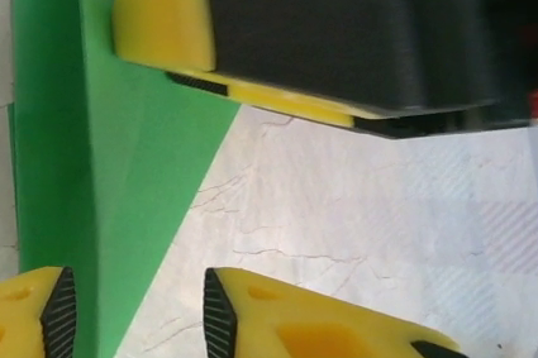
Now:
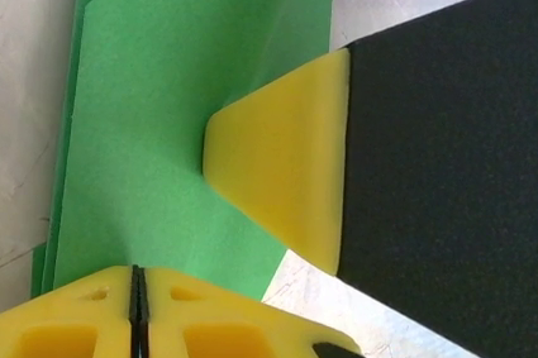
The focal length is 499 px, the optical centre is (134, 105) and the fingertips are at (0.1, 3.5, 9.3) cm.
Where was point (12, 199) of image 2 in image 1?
out of view
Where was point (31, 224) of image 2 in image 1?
[3, 85]
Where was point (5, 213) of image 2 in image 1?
out of view
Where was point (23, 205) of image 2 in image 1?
out of view
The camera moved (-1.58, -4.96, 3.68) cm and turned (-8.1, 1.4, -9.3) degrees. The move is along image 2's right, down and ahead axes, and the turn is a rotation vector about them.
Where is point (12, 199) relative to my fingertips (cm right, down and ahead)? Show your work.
Match in image 1: out of view, so can't triangulate
Depth by eye ≈ 8.6 cm
Right of the camera = (x − centre x) × depth / focal length = (12 − 134) × 8.6 / 499 = -2.1 cm
Down from the camera = (y − centre y) × depth / focal length = (199 − 105) × 8.6 / 499 = 1.6 cm
From the fingertips = (right, down, depth) − fingertips = (-2.1, 1.6, 8.6) − (0.1, 3.5, 9.3) = (-2.2, -1.9, -0.7) cm
If I closed now, would that point be between the fingertips? no
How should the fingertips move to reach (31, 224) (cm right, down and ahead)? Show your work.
Match in image 1: (3, 85)
Lens distortion: small
Corrected for the turn = (3, 85) rotated by (8.1, -1.4, 9.3) degrees = (-2, -9)
Disparity in y = -9 − 224 = -233 px
Pixels from centre = -9 − 105 = -114 px
Depth = (focal length × move down − pixels from centre × move ahead) / disparity = (499 × (-4.96) − (-114) × 3.68) / (-233) = (-2475.04 − (-419.52)) / (-233) = -2055.52 / (-233) = 8.8 cm
Right of the camera = (x − centre x) × depth / focal length = (31 − 134) × 8.8 / 499 = -1.8 cm
Down from the camera = (y − centre y) × depth / focal length = (224 − 105) × 8.8 / 499 = 2.1 cm
From the fingertips = (right, down, depth) − fingertips = (-1.8, 2.1, 8.8) − (0.1, 3.5, 9.3) = (-1.9, -1.4, -0.5) cm
If I closed now, would that point be between the fingertips? maybe
